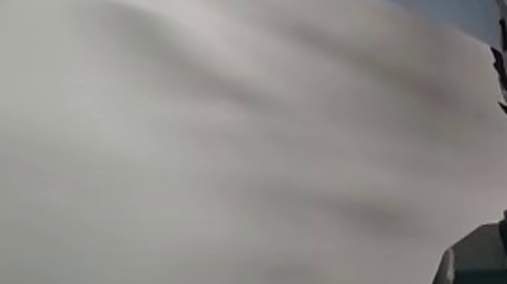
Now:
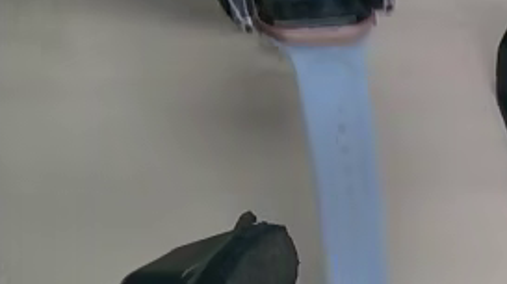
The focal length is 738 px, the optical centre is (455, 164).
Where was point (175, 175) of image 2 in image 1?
[238, 51]
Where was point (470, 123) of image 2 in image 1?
out of view
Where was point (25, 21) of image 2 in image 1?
out of view
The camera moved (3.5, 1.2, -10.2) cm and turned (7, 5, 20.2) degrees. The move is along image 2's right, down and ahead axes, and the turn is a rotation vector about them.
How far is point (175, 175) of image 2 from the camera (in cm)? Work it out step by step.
Same point in image 1: (238, 51)
Lens distortion: small
Without the rotation = (238, 51) rotated by (-7, -5, -20.2) degrees = (158, 233)
Parallax in y = 233 - 175 = 58 px
Pixels from centre = 233 - 164 = 69 px
Depth = (focal length × move down - pixels from centre × move ahead) / parallax = (738 × 1.2 - 69 × (-10.2)) / 58 = (885.6 - (-703.8)) / 58 = 1589.4 / 58 = 27.4 cm
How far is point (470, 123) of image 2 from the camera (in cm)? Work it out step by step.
Same point in image 1: out of view, so can't triangulate
Depth by eye ≈ 35.7 cm
